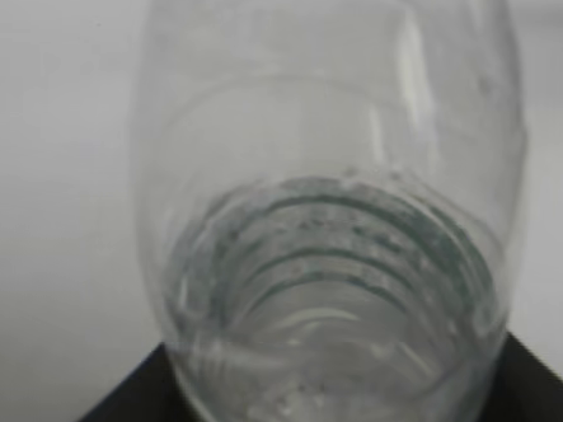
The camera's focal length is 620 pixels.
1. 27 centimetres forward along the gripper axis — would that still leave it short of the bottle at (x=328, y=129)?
No
